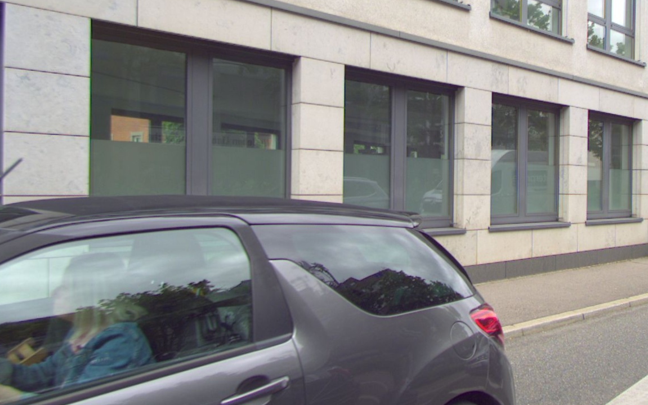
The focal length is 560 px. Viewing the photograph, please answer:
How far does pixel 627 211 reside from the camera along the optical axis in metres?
10.8

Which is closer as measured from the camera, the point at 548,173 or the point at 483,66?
the point at 483,66

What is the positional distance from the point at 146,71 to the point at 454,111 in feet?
14.9

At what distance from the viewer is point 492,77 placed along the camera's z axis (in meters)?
8.06

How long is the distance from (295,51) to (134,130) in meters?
1.88

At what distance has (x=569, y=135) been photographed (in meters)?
9.30

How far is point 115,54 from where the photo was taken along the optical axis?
756 centimetres

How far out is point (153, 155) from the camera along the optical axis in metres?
5.74

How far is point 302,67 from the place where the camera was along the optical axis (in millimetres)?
6312

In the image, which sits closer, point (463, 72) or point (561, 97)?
point (463, 72)

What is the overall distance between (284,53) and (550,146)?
5.59 metres

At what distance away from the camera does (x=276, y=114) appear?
6392 millimetres

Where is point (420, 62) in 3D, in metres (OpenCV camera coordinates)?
(1.30, -1.79, 7.30)

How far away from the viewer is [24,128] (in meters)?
4.96

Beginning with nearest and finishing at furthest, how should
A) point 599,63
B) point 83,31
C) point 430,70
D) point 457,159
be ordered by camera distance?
point 83,31 < point 430,70 < point 457,159 < point 599,63

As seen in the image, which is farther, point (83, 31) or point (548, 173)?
point (548, 173)

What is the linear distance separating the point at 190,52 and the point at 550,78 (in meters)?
5.95

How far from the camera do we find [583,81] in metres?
9.39

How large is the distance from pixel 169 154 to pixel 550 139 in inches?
267

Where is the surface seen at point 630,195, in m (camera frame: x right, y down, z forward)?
(6.41, -0.14, 10.94)

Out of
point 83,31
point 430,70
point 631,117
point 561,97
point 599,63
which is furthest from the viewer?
point 631,117

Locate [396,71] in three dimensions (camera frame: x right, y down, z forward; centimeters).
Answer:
(95, -164, 718)

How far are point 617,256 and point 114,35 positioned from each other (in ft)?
30.3
